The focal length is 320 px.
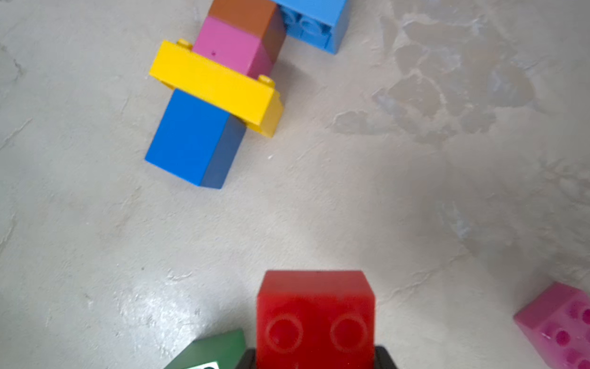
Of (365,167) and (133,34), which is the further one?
(133,34)

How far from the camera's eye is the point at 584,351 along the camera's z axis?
0.148m

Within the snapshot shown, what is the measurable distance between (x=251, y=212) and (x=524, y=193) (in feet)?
0.521

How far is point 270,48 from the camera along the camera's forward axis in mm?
181

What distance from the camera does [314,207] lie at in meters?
0.189

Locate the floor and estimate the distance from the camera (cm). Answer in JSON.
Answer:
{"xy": [233, 60], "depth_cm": 16.6}

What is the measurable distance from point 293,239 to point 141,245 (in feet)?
0.305

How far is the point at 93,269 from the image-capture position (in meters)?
0.203

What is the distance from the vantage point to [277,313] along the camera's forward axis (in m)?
0.088

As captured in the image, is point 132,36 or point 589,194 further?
point 132,36

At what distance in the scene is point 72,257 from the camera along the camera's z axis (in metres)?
0.205

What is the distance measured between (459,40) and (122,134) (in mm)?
212

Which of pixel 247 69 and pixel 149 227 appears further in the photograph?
pixel 149 227

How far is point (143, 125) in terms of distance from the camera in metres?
0.205

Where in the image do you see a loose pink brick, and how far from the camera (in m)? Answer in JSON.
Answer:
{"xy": [569, 332], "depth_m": 0.147}

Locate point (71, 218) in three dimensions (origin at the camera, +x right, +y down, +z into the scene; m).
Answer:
(-0.137, 0.020, 0.207)

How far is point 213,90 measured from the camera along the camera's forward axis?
0.544 ft

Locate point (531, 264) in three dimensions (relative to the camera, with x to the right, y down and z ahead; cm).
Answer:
(13.5, 4.2, 17.2)
